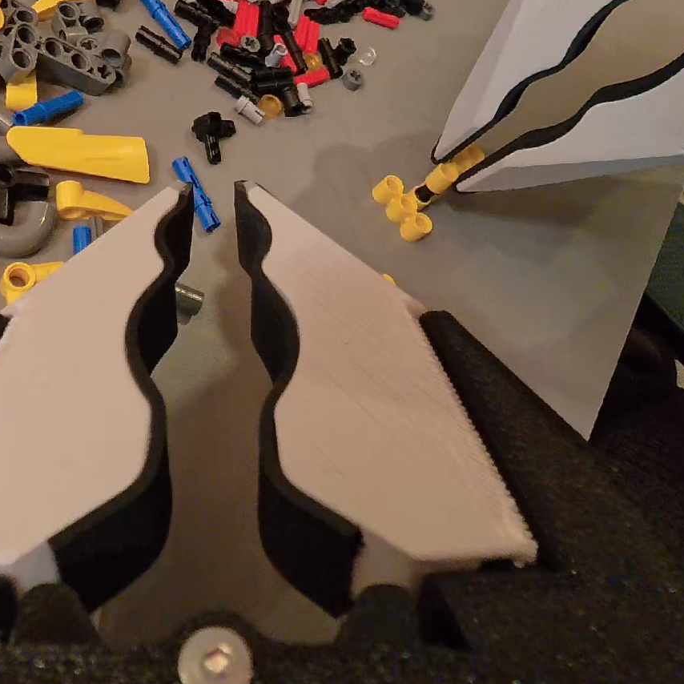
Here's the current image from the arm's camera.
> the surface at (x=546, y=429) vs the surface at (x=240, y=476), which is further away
the surface at (x=240, y=476)
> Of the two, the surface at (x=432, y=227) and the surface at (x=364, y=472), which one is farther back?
the surface at (x=432, y=227)
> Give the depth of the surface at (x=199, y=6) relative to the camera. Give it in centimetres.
approx. 20.2 centimeters
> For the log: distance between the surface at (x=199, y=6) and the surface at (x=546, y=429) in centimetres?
approx. 18.5 centimeters
